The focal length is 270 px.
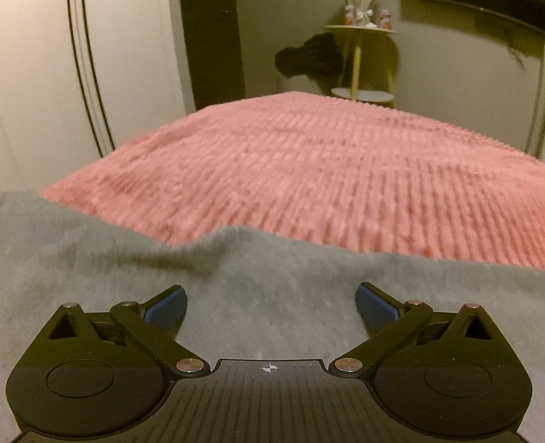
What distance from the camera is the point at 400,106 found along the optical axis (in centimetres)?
156.7

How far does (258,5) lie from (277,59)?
0.768m

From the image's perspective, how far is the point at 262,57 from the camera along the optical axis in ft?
6.819

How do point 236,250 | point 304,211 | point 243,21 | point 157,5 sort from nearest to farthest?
point 236,250
point 304,211
point 157,5
point 243,21

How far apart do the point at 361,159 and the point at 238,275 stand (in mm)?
196

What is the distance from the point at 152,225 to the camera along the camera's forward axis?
0.217m

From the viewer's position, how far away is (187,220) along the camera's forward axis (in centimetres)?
21.7

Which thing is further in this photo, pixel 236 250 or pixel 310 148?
pixel 310 148

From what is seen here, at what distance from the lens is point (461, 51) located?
1077 millimetres

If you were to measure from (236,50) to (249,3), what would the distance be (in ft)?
1.642

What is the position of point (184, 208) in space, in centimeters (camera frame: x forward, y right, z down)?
(23.1, -7.8, -1.2)

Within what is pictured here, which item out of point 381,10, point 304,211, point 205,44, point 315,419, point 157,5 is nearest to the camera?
point 315,419

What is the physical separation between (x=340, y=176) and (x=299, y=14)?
2080 mm

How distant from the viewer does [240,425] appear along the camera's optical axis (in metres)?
0.042

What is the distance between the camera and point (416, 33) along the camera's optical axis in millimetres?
1206

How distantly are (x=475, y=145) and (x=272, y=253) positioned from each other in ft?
1.188

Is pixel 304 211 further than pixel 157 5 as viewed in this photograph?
No

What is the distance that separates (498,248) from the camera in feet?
0.508

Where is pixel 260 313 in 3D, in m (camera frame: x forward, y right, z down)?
(0.129, -0.006, 0.046)

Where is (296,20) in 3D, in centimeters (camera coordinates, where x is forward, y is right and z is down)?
(166.3, 19.1, -156.6)

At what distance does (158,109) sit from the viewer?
1117 millimetres

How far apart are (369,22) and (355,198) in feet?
4.902

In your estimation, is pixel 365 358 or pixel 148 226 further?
pixel 148 226
